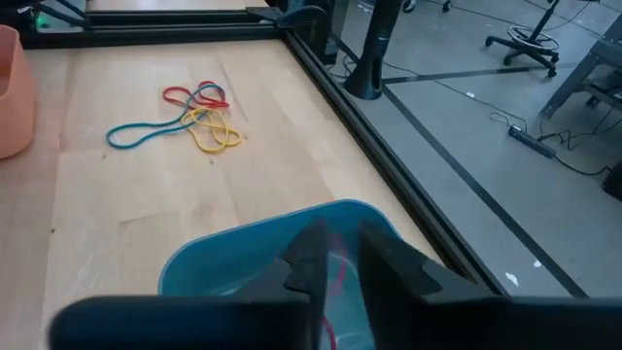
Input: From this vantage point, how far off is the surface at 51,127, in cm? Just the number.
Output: 32.0
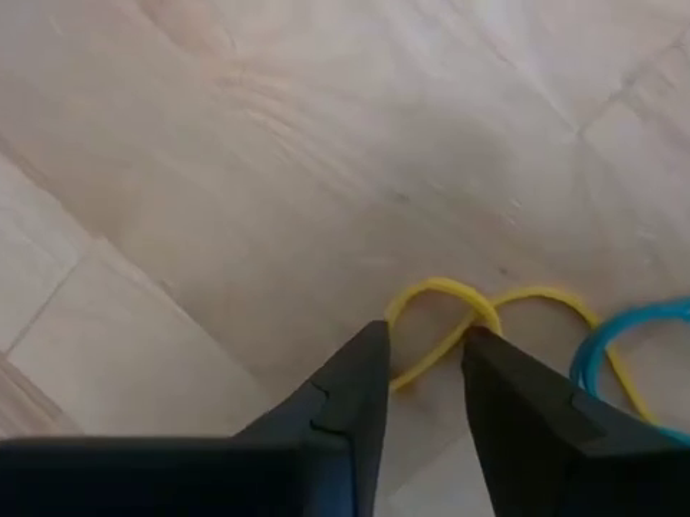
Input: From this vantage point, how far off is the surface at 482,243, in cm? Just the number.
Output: 9.8
